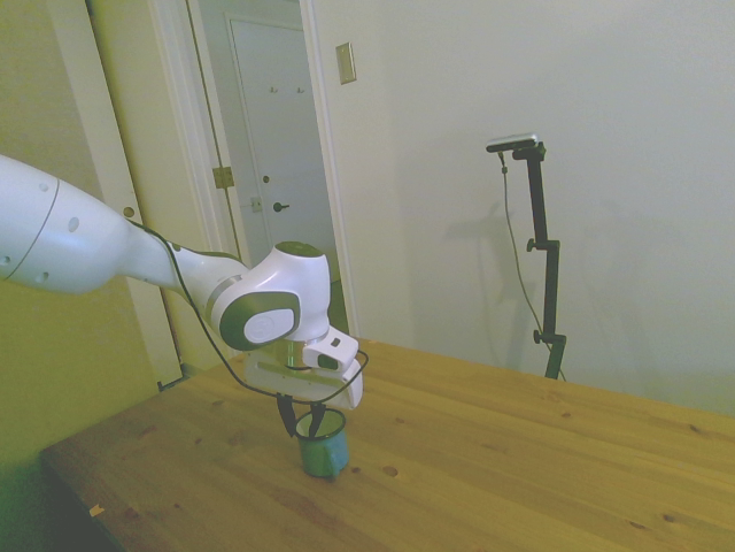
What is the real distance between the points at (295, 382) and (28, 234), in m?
0.424
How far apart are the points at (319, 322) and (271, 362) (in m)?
0.124
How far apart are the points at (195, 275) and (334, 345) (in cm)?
22.3
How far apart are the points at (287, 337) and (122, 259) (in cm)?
25.4
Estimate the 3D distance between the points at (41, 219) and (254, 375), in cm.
41.3
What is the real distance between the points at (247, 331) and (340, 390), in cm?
19.3
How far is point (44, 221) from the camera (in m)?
0.407
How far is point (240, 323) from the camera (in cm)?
57.3
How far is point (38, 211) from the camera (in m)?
0.404
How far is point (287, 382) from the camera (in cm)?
72.7
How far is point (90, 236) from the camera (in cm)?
43.6
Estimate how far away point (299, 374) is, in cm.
71.7
